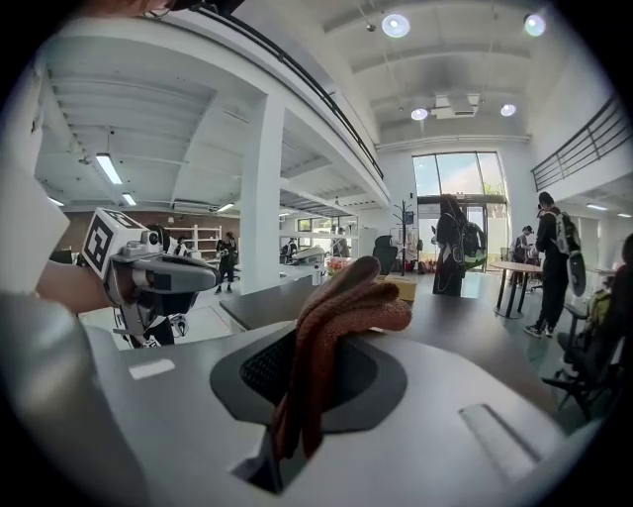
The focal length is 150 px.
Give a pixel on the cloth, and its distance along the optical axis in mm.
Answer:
(338,312), 81 mm

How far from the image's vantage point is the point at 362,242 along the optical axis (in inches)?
208.42

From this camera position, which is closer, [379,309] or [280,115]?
[379,309]

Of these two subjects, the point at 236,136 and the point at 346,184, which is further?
the point at 346,184

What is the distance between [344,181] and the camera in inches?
142.56

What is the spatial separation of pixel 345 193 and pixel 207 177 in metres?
3.619

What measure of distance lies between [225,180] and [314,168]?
219.8 cm

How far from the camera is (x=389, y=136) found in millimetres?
4367

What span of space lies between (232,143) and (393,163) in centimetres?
526.6

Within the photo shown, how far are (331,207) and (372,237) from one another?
3.449m

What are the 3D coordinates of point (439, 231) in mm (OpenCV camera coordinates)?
(1263, -179, 1253)

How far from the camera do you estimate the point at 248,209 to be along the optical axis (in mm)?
1023

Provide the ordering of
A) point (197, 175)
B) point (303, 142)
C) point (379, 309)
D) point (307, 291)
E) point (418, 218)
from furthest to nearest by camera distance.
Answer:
point (418, 218), point (197, 175), point (303, 142), point (307, 291), point (379, 309)

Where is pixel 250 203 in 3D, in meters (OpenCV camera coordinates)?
(-0.468, -0.328, 1.006)

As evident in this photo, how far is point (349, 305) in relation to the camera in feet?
0.269

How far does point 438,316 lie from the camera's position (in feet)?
1.694

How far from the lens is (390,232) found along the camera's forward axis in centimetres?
501.4

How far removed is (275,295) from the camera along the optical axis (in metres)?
0.806
